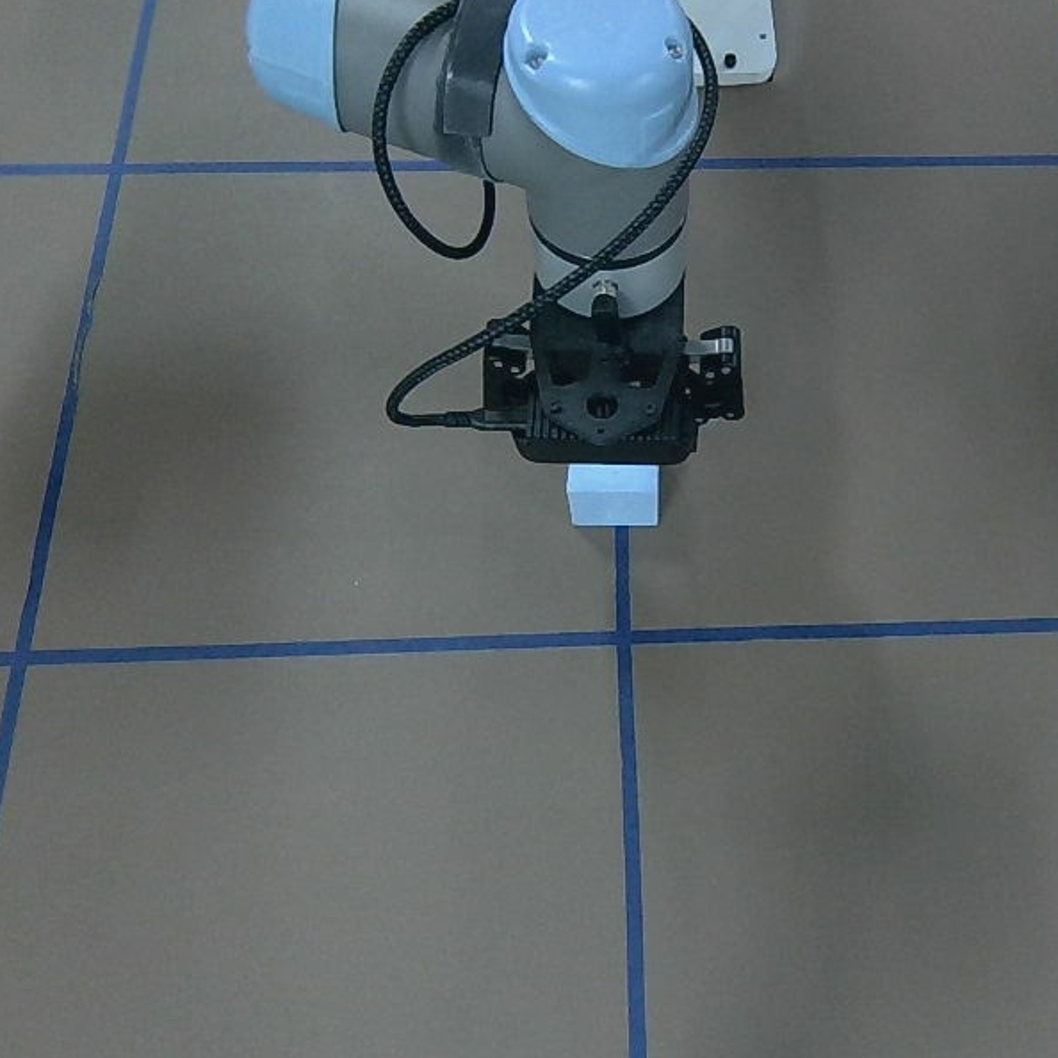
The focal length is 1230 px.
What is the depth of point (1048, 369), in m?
0.94
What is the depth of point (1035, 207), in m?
1.00
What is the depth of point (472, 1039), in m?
0.73
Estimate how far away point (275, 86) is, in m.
0.53
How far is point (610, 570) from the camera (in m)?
0.85
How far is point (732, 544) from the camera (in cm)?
86.7
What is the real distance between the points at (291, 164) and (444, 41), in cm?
53.8
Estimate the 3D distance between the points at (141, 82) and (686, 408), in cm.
60.8
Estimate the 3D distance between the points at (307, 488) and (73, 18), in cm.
48.9
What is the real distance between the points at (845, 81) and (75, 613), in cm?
72.5
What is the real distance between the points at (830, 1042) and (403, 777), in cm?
31.0
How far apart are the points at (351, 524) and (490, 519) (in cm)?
9.6
